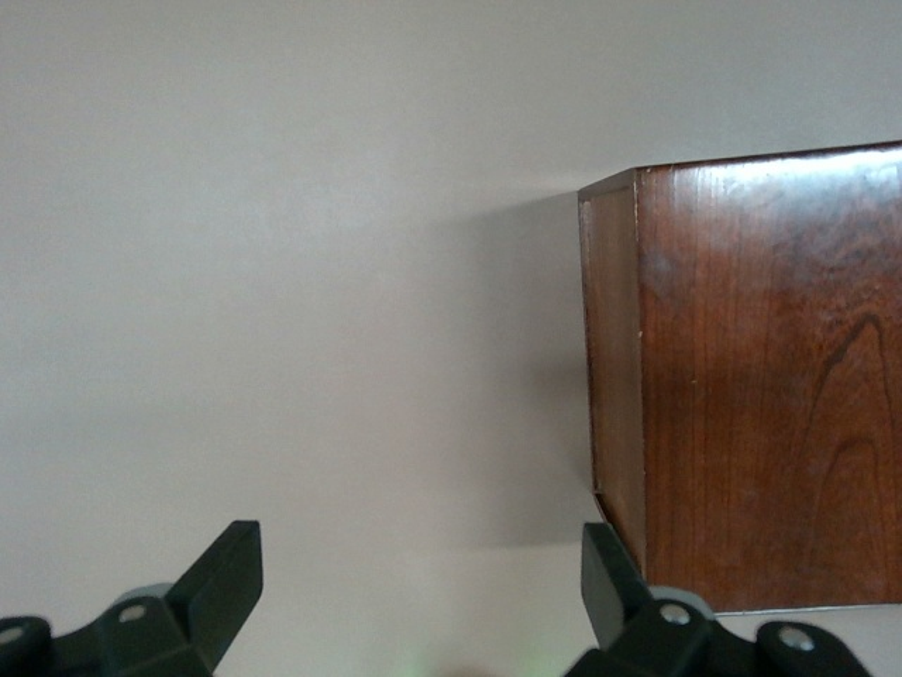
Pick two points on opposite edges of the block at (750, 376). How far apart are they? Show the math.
Physical span ≈ 33.8 cm
Endpoints: (739, 158), (763, 607)
Span in pixels = sqrt((763 - 739)^2 + (607 - 158)^2) = 450 px
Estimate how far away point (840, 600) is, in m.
0.418
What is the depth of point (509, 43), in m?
0.549
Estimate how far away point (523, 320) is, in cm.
60.4
